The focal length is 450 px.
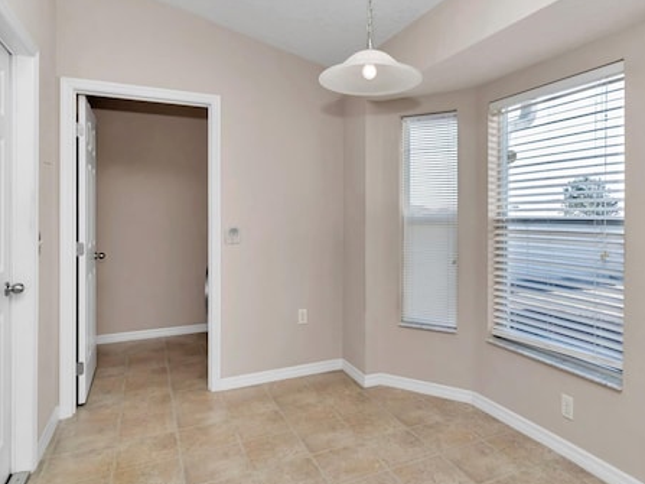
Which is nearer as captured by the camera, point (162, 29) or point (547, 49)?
point (547, 49)

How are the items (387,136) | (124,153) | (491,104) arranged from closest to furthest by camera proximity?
(491,104) < (387,136) < (124,153)

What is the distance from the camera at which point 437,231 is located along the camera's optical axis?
314cm

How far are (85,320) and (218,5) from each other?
228cm

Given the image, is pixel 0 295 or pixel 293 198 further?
pixel 293 198

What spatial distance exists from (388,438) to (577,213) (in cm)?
164

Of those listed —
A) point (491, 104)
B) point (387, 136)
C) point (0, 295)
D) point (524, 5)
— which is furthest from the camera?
point (387, 136)

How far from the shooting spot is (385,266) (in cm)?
331

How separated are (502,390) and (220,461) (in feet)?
5.50

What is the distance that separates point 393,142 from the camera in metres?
3.24

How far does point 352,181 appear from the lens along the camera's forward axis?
11.4 ft

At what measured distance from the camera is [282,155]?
3.49 meters

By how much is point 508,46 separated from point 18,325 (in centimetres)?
278

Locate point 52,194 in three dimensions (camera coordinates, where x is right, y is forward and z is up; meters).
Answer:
(-1.57, 2.87, 0.29)

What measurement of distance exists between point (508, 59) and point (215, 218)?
220 centimetres

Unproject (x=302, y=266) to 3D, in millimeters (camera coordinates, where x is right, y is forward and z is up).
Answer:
(-140, 3611, -189)

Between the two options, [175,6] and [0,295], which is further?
[175,6]

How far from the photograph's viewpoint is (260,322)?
3516mm

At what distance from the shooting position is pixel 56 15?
2.93 metres

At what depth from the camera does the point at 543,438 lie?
2.41m

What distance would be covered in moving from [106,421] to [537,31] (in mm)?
3274

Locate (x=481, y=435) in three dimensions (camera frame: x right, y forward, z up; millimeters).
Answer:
(930, 2556, -1121)

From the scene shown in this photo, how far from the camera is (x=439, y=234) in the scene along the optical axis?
3.13m
